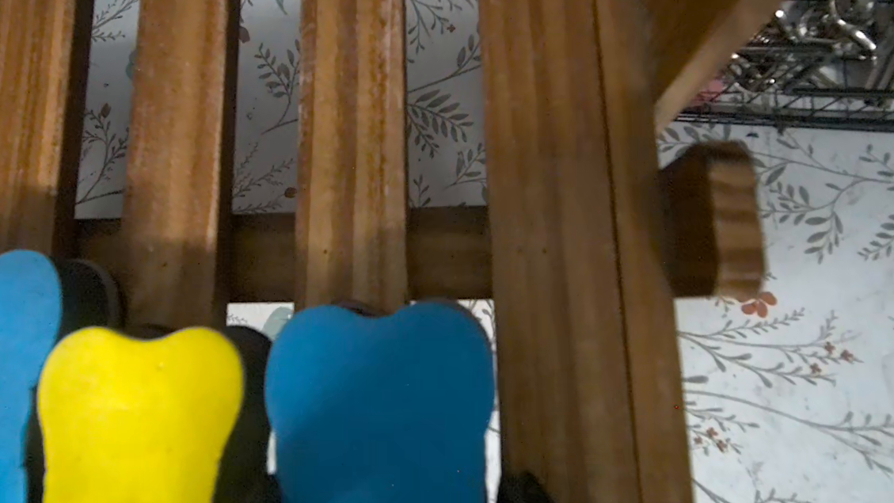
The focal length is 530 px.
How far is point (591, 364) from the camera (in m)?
0.102
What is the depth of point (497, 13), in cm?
11.8
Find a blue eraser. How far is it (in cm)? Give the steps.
Pixel: (385, 390)
Edge pixels: (281, 493), (487, 490)
Size in pixels = sqrt((487 - 281)^2 + (493 - 490)^2) = 206 px
Real size: about 3.2 cm
Depth = focal length * real size / size in pixels = 530 * 3.2 / 206 = 8.2 cm
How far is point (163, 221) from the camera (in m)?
0.120
